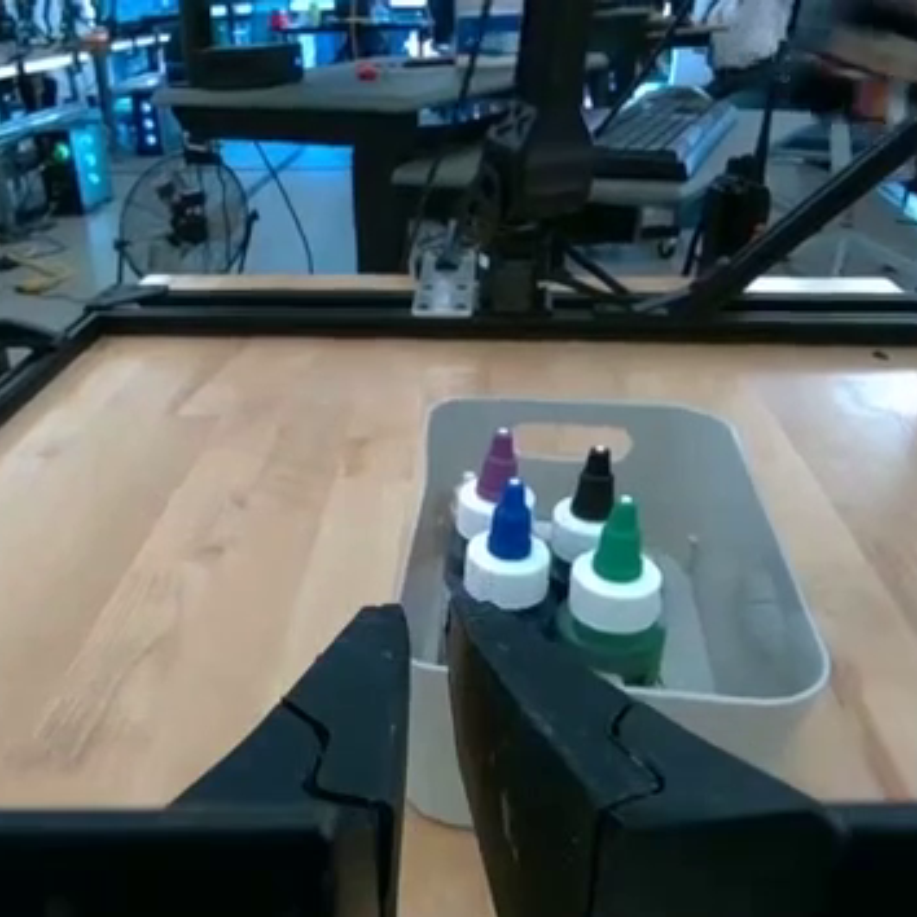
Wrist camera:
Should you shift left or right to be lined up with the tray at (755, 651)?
right
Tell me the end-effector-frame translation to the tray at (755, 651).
5.6 inches right; 4.3 inches down; 6.7 inches forward
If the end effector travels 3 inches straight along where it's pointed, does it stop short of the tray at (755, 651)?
Yes
